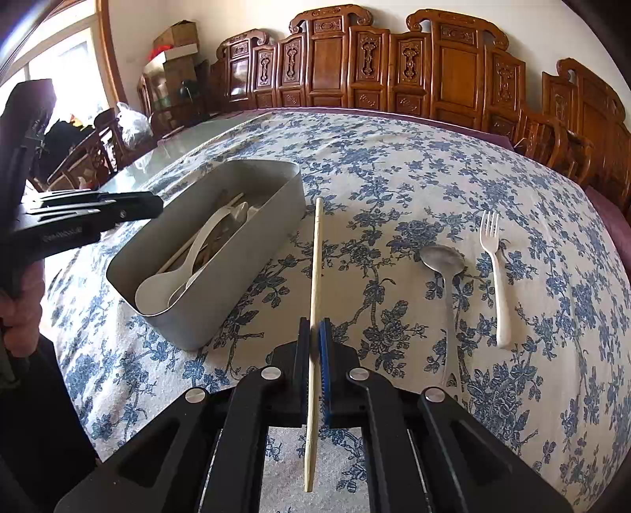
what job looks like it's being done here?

sorting utensils on a table

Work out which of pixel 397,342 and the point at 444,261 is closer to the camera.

pixel 397,342

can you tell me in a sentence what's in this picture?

a black gripper holds a thin wooden chopstick over a round table with a floral cloth, where a grey bin of utensils, a spoon and a fork are lying, with carved wooden chairs behind.

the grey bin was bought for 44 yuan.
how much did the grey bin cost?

the grey bin cost 44 yuan.

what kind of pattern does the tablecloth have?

it has a blue floral and leafy print on a pale background.

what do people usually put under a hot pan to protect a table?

a trivet or heat mat

